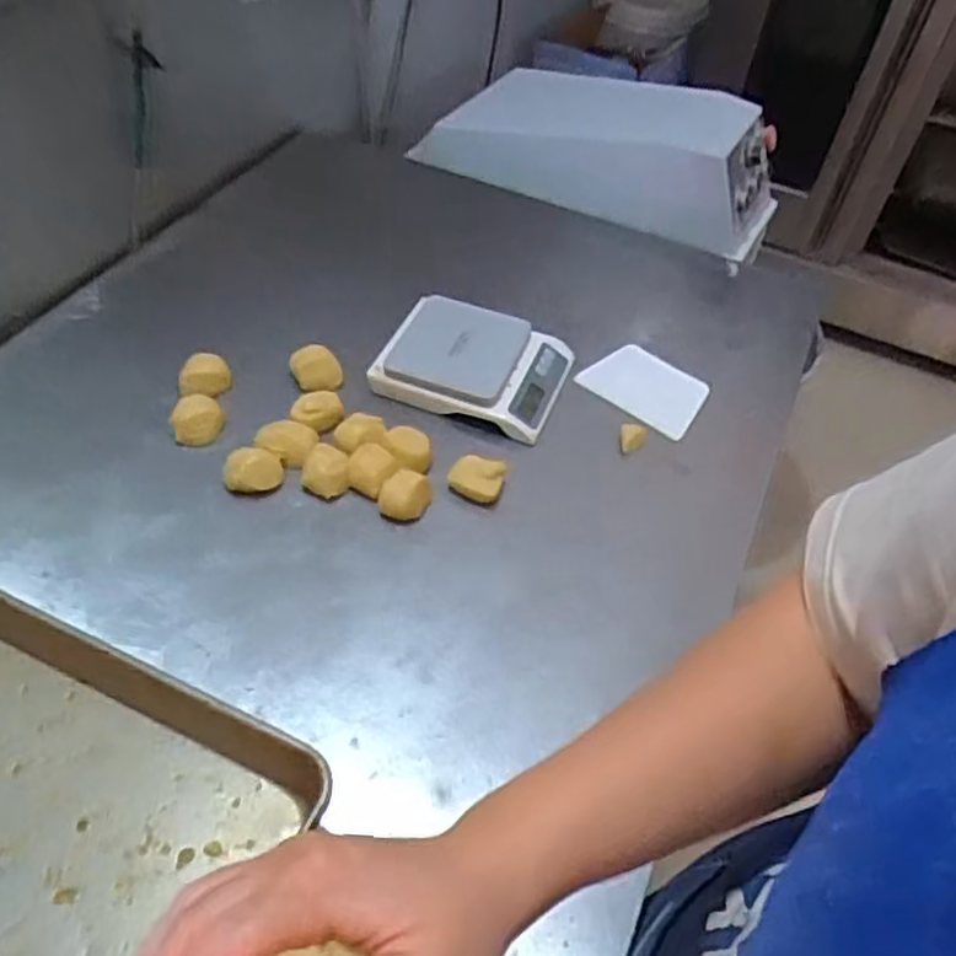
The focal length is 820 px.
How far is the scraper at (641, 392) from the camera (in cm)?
89.1
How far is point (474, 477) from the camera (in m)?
0.759
